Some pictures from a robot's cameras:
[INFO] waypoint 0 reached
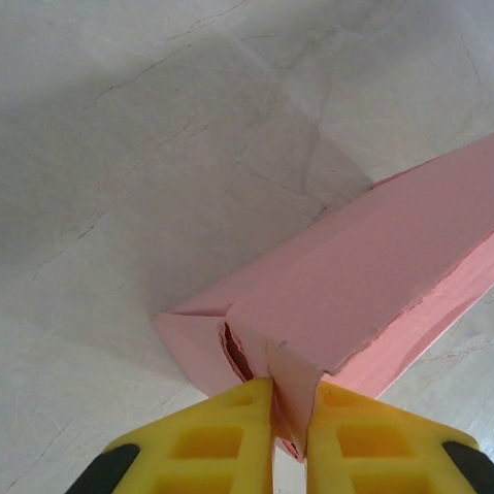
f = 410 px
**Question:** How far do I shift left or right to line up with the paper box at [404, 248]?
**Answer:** Right 0.029 m.

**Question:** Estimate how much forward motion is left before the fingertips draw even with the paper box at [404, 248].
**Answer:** 0.022 m.

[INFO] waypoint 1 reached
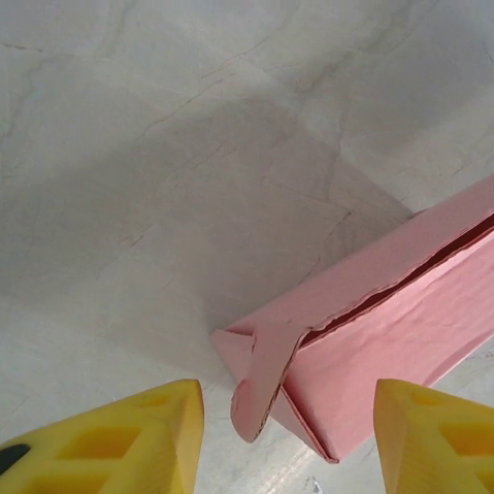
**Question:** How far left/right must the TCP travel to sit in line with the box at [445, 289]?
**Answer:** Right 0.055 m.

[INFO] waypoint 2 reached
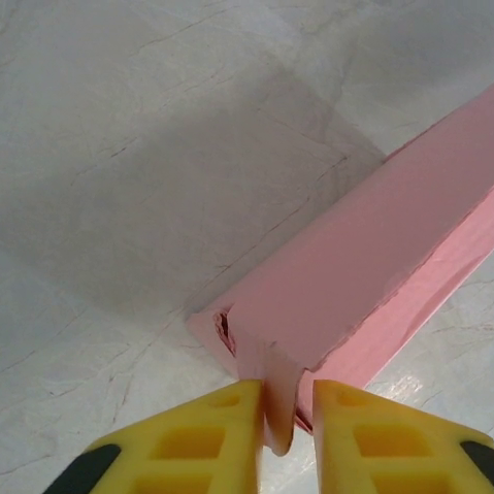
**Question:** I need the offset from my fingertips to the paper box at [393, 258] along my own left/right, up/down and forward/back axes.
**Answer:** Right 0.024 m, up 0.030 m, forward 0.014 m.

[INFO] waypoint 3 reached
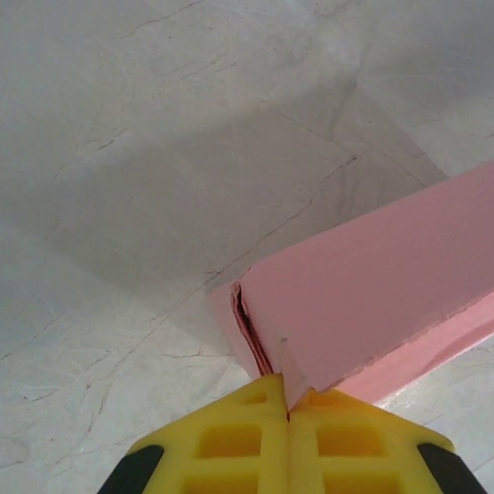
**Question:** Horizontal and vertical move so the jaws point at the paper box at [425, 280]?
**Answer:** Right 0.031 m, up 0.026 m.

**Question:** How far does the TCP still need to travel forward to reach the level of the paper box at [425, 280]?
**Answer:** 0.011 m.

